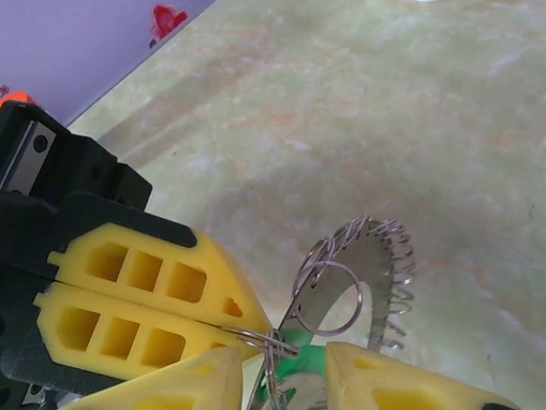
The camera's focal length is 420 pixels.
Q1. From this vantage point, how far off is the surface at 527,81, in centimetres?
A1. 36.2 cm

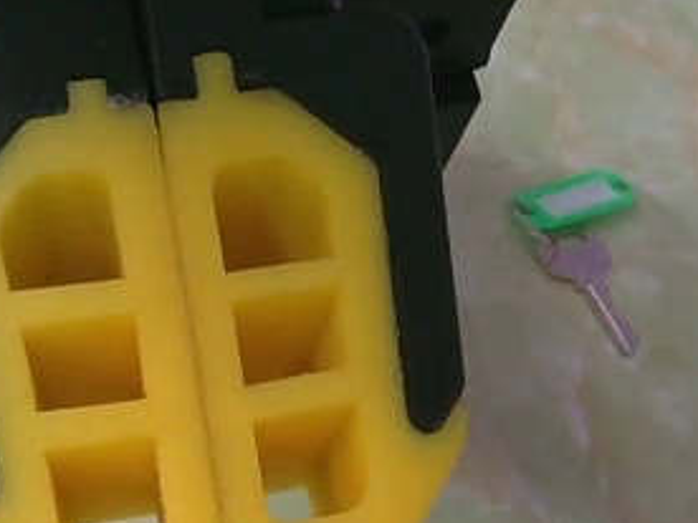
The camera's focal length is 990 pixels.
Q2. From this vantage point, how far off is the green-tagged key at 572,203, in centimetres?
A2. 36.0 cm

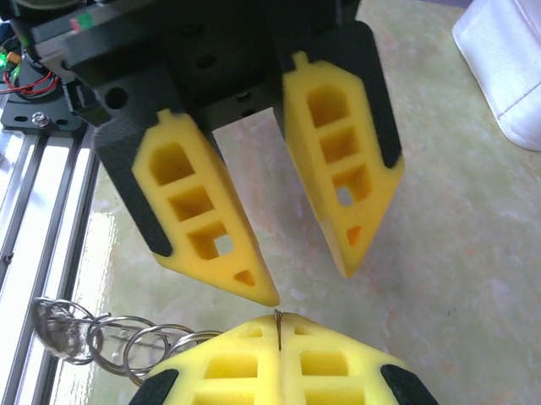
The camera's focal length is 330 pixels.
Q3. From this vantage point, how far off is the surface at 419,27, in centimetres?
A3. 51.1 cm

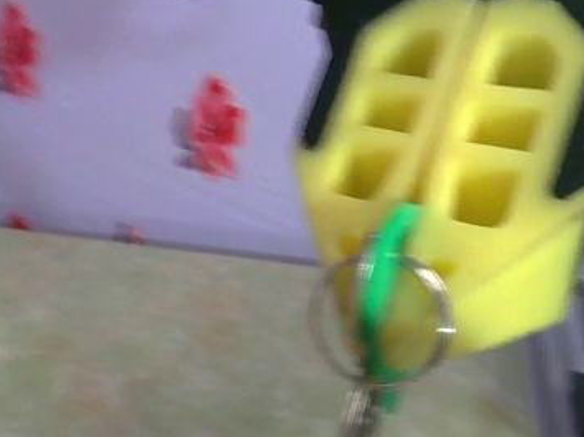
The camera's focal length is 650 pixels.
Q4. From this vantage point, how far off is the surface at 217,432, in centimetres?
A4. 42.6 cm

